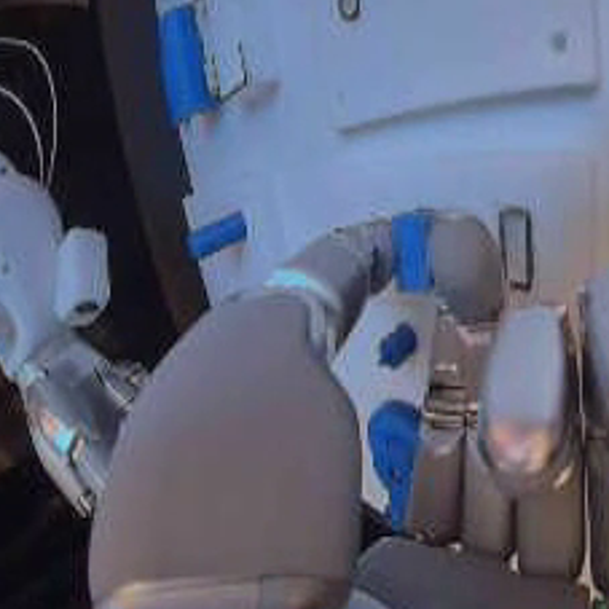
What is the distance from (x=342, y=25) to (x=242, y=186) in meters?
0.127

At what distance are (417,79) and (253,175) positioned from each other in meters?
0.137

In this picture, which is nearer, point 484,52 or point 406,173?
point 484,52

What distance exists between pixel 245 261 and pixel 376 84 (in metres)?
0.160

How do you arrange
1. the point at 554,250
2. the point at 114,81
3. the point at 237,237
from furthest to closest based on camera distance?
the point at 114,81 → the point at 237,237 → the point at 554,250

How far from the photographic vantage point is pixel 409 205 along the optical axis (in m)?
0.143

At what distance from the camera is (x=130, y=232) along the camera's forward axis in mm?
557

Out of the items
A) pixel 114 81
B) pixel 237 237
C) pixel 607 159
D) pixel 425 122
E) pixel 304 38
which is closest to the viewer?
pixel 607 159

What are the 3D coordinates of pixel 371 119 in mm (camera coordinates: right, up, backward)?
(25, 60, -139)

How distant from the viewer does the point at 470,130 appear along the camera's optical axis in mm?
112

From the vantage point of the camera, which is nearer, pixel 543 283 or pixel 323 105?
pixel 543 283

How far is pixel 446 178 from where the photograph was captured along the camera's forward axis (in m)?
0.125

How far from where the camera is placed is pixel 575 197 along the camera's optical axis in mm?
89

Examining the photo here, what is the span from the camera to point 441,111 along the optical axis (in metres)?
0.119

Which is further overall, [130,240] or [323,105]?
[130,240]

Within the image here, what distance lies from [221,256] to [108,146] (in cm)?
36.7

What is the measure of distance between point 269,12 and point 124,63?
0.347 metres

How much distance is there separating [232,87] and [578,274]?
7.23 inches

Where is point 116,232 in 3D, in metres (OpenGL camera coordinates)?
(-0.310, 0.094, -0.563)

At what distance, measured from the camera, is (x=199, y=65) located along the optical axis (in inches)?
8.92

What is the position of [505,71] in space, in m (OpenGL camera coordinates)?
(0.058, 0.059, -0.091)

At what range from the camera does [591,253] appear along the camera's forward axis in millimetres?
89

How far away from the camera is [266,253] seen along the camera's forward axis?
24.4cm
